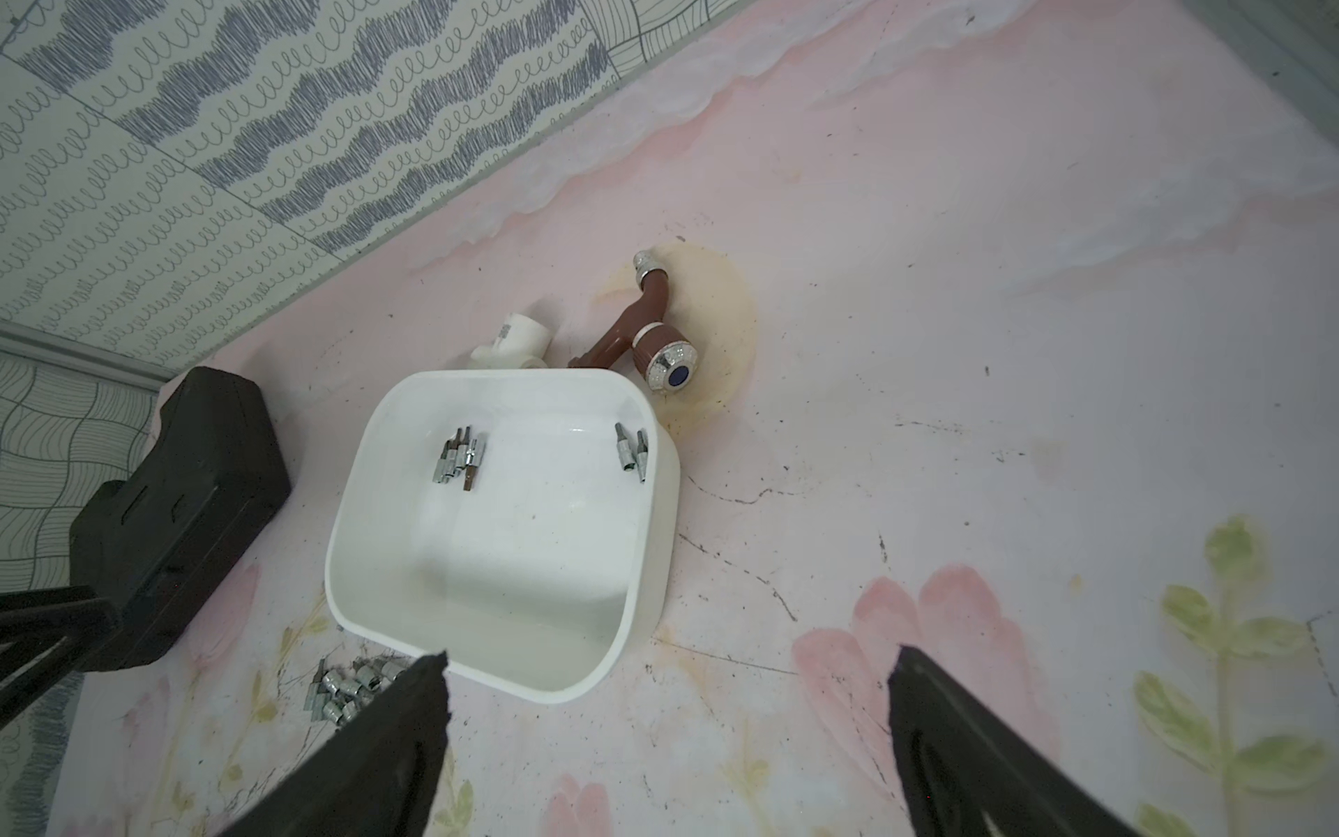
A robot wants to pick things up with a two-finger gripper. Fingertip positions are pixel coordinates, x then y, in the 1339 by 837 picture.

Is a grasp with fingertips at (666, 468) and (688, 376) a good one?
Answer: No

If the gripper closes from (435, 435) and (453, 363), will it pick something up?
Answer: No

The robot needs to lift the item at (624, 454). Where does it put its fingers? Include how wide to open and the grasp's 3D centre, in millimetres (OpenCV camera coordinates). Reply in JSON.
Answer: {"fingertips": [[501, 432], [524, 358]], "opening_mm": 53, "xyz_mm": [-108, -9, 338]}

